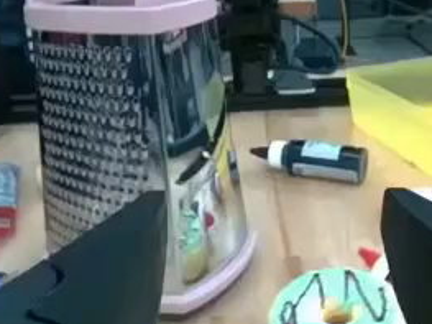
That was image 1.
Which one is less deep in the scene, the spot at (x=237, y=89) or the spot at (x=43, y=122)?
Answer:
The spot at (x=43, y=122)
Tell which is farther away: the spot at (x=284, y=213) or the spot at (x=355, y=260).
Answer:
The spot at (x=284, y=213)
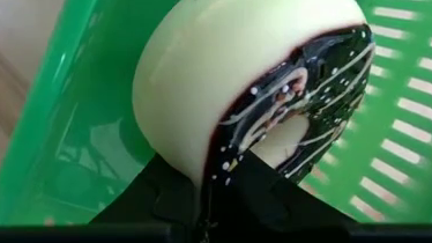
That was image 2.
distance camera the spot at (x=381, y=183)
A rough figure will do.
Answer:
13 centimeters
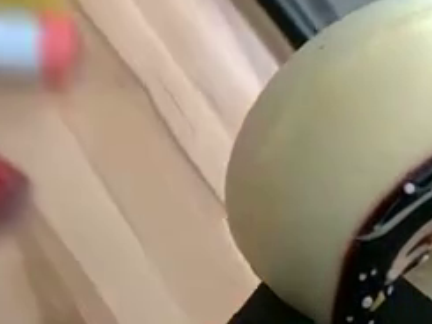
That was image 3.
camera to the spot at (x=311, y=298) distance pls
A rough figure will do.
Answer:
8 centimeters
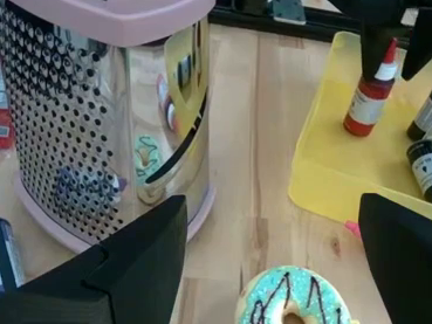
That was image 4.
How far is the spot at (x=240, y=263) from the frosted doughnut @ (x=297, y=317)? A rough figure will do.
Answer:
6 centimeters
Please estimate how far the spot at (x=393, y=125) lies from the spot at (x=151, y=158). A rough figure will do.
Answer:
35 centimeters
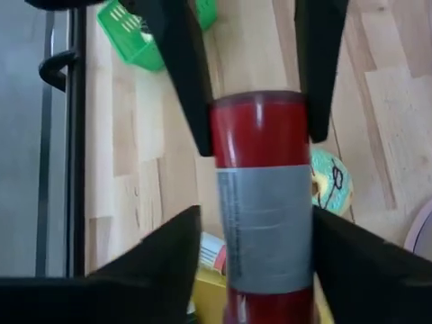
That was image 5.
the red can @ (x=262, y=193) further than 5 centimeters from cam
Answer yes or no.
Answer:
Yes
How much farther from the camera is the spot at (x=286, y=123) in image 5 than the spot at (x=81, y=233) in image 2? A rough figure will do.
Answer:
5 centimeters
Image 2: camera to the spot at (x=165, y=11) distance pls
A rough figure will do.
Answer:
12 centimeters
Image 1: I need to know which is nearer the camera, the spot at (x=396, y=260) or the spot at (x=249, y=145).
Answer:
The spot at (x=396, y=260)
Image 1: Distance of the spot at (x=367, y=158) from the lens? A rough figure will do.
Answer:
53 centimeters
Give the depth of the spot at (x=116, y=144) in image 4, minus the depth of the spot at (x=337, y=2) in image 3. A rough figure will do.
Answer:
-177 centimeters
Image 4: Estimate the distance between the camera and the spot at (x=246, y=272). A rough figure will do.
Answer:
31 centimeters
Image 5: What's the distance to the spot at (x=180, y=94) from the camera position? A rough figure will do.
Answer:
9 centimeters
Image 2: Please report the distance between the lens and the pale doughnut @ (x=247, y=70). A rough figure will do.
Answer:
7 centimeters
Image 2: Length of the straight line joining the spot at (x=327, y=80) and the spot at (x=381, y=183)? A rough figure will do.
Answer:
6 centimeters
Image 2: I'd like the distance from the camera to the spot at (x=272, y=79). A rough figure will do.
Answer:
7 centimeters
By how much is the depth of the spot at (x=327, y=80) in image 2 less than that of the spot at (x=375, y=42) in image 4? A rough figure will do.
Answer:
26 centimeters
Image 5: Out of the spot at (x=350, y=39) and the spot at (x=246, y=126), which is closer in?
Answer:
The spot at (x=246, y=126)
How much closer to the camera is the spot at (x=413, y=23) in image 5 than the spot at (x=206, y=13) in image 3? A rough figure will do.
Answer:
12 centimeters
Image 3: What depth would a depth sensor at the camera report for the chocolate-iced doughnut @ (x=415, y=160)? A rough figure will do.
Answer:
7 centimeters
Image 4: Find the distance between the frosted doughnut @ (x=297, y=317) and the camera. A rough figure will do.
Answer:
27 centimeters
